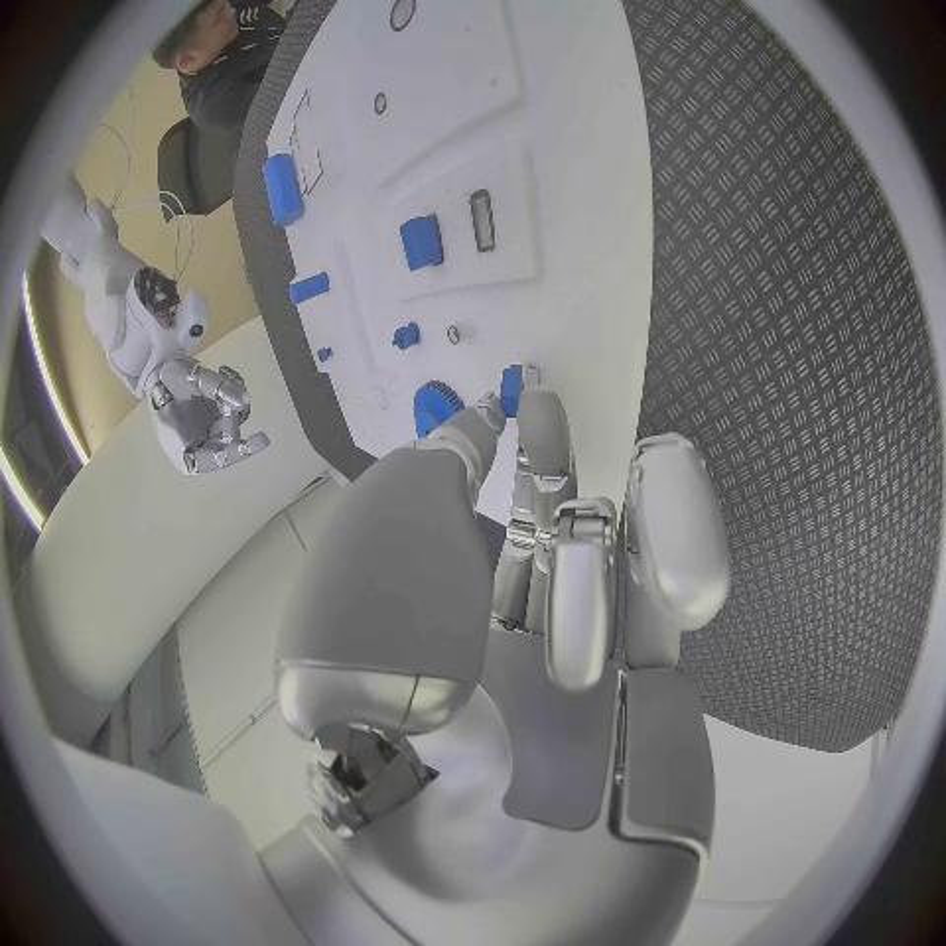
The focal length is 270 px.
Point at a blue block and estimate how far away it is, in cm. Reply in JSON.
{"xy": [422, 235], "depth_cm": 11.7}
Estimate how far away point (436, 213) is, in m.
0.118
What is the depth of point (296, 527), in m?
1.361
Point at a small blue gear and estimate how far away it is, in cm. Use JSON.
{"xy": [434, 403], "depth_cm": 19.6}
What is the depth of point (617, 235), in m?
0.082
